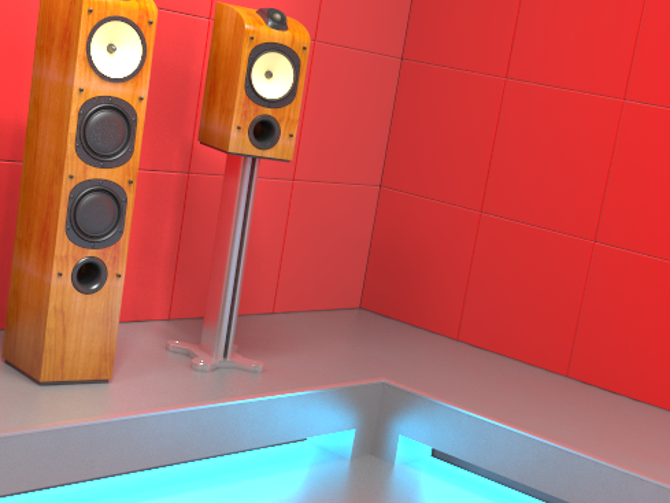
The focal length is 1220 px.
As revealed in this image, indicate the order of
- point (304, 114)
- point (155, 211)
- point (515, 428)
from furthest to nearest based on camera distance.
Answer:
point (304, 114)
point (155, 211)
point (515, 428)

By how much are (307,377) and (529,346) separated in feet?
3.44

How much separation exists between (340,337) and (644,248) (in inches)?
44.0

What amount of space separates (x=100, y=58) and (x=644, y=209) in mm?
1921

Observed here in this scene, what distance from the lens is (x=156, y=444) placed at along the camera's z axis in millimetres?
3179

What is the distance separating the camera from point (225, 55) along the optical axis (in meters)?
3.58

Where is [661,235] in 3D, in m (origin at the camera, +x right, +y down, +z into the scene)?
(1.11, -0.06, 4.07)

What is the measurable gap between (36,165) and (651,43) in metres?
2.07

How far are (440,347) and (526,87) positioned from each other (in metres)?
1.00

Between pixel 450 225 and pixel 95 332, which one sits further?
pixel 450 225

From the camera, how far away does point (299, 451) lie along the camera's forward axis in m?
3.81

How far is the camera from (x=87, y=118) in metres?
3.15

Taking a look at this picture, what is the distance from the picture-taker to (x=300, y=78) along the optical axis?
11.8 feet

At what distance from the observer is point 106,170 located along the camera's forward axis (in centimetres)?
321

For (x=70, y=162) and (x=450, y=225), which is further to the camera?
(x=450, y=225)

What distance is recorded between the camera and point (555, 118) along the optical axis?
4344mm

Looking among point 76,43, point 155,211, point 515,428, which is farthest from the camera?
point 155,211

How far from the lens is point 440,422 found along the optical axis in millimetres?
3697

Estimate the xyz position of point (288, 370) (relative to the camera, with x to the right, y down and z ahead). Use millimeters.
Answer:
(-143, 369, 3782)

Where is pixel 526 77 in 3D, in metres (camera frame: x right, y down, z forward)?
(0.70, -0.63, 4.42)

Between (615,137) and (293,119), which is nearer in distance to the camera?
(293,119)

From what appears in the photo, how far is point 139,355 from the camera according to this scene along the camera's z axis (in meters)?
3.68

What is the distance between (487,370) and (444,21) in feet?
4.48
